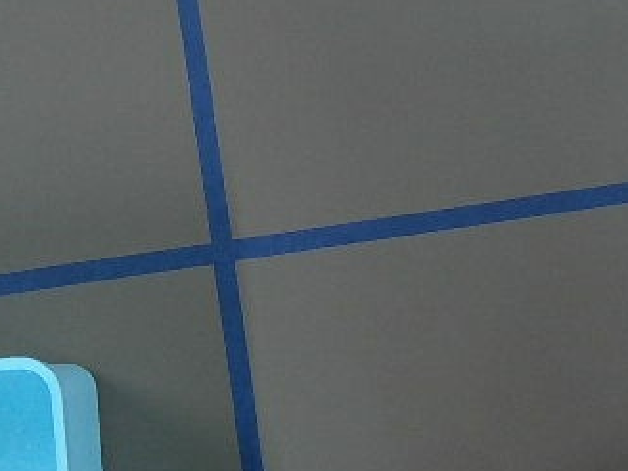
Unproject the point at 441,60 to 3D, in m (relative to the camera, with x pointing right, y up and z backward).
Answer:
(0.062, 0.085, -0.431)

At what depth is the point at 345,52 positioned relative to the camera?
42.9 cm

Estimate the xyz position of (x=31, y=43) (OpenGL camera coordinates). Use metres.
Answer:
(-0.135, 0.092, -0.423)

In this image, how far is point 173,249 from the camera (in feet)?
1.380

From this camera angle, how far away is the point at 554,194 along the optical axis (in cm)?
43.0

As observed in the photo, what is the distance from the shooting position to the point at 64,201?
1.378 ft

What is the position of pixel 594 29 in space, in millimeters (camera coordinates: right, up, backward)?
(138, 101, -435)

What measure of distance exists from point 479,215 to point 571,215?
4.5 cm

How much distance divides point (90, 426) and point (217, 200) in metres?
0.117

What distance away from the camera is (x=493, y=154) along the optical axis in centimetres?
42.9

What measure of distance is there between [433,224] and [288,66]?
0.341 feet

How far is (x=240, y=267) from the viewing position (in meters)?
0.422

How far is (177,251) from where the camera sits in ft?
1.381

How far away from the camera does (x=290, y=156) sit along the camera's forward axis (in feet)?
1.396

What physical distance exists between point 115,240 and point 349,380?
0.128 m

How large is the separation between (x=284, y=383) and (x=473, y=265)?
4.19 inches

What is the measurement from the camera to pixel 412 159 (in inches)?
16.84

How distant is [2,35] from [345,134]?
0.560 feet
